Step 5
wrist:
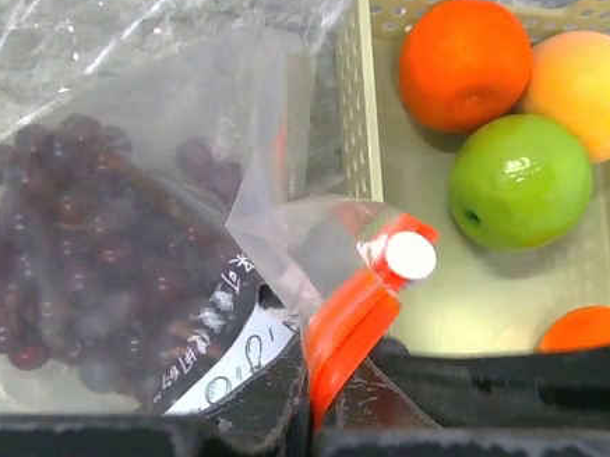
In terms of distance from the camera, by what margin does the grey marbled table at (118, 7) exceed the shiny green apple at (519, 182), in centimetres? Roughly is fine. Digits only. 4
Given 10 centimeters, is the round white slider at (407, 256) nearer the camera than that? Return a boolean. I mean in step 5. False
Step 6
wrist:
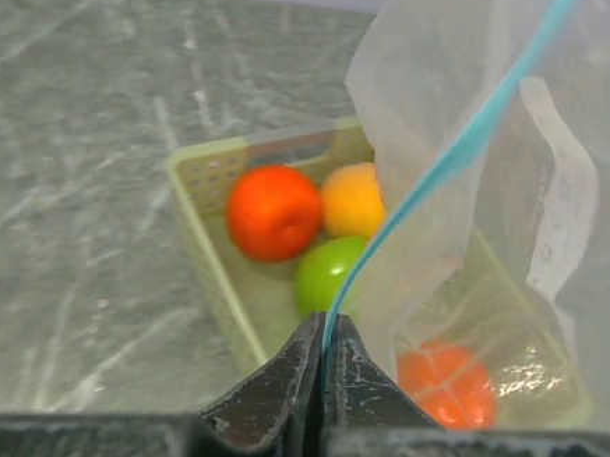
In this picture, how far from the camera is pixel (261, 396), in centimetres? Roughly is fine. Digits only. 9
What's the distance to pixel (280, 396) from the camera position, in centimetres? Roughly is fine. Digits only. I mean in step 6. 9
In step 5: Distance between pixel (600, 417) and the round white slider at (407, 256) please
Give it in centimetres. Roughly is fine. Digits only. 7
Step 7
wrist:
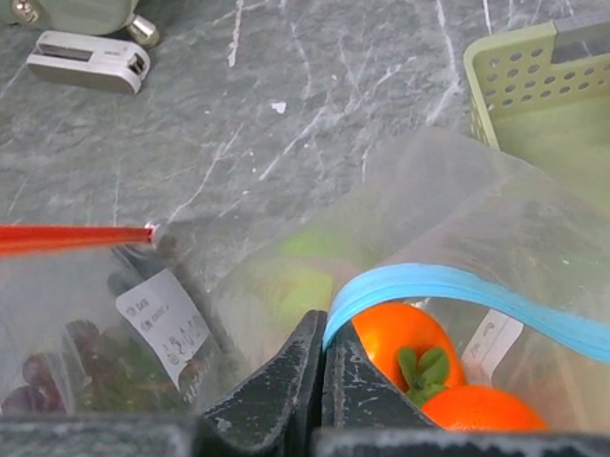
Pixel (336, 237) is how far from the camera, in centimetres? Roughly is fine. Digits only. 41
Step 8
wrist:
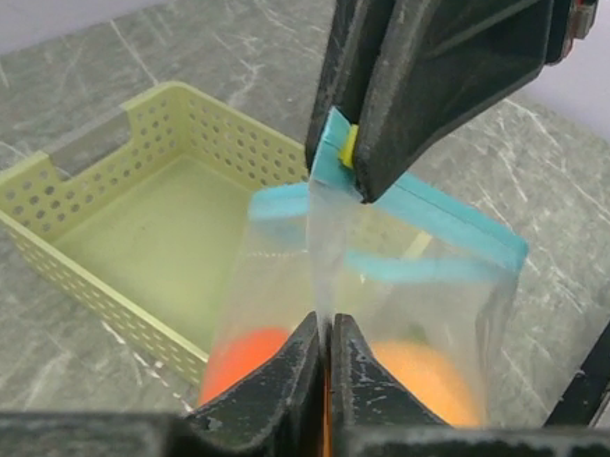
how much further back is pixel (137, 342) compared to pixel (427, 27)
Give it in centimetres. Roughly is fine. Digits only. 30
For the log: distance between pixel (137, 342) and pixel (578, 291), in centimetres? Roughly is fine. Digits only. 40
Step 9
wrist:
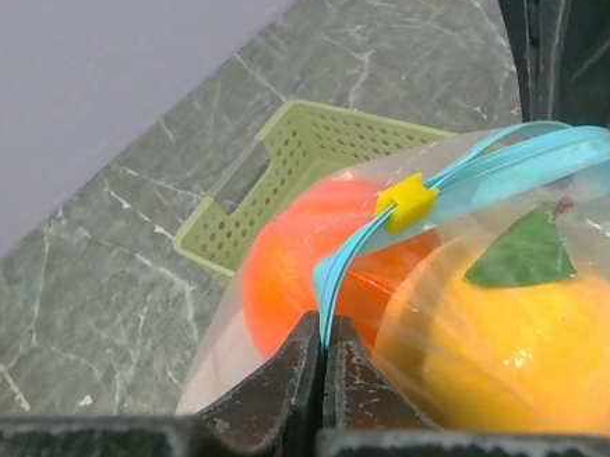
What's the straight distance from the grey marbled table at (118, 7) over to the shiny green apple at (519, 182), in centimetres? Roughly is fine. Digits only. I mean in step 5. 25
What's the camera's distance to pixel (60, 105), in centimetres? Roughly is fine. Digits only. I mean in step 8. 63
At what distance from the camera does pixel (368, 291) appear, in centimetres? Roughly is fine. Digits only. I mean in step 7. 13
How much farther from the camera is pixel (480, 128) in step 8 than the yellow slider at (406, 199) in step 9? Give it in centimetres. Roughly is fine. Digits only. 53
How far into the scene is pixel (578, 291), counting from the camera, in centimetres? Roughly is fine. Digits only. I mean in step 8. 51
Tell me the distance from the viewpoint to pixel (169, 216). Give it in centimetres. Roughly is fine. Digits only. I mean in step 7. 45
